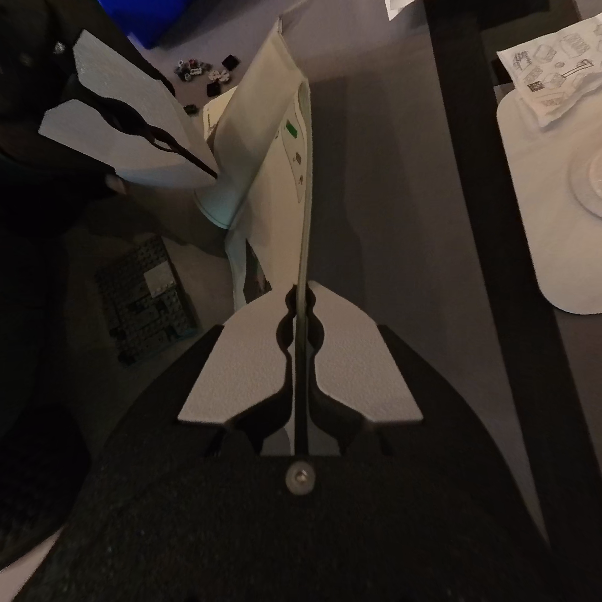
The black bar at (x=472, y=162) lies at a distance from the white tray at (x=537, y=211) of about 75 mm.
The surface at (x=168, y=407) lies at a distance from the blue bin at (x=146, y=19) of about 505 mm.
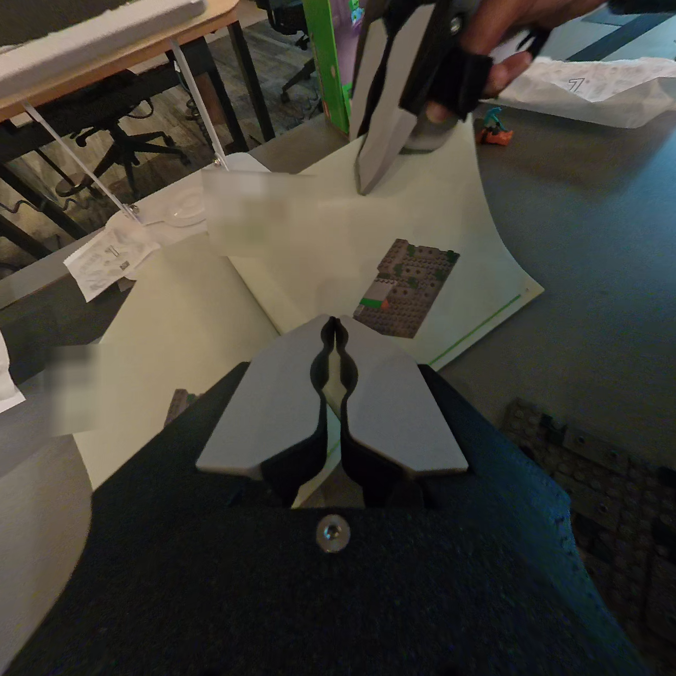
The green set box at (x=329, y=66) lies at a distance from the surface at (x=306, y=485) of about 479 mm.
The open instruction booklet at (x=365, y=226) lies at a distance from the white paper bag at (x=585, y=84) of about 411 mm.
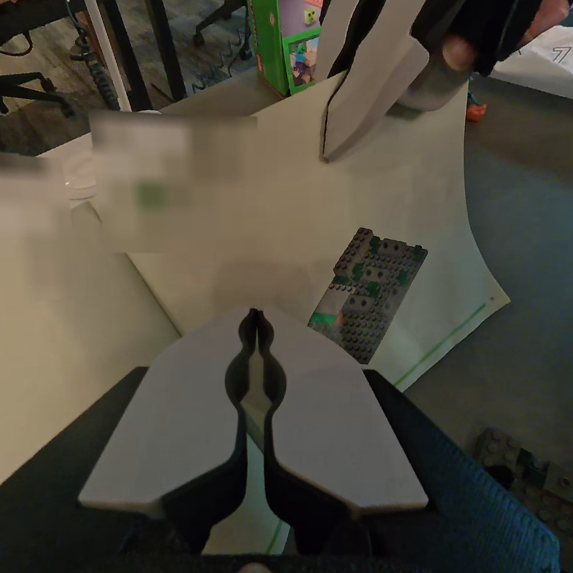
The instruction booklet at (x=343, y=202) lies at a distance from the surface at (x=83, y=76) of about 2675 mm.
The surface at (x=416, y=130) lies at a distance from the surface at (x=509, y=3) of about 69 mm.
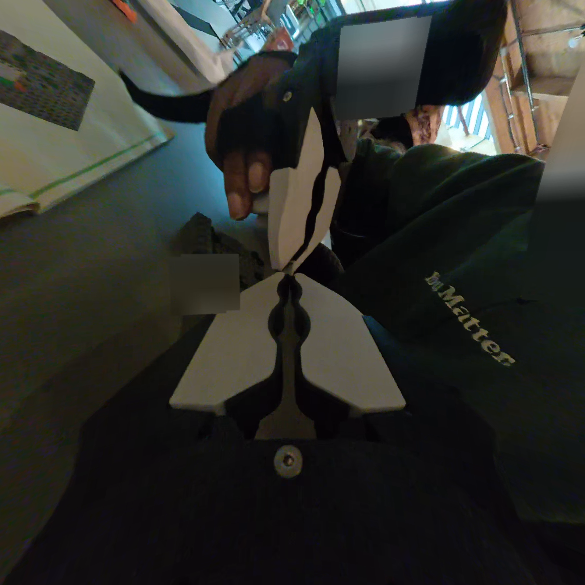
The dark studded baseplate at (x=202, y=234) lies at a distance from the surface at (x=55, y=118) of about 122 mm.
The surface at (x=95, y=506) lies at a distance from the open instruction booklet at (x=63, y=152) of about 219 mm.
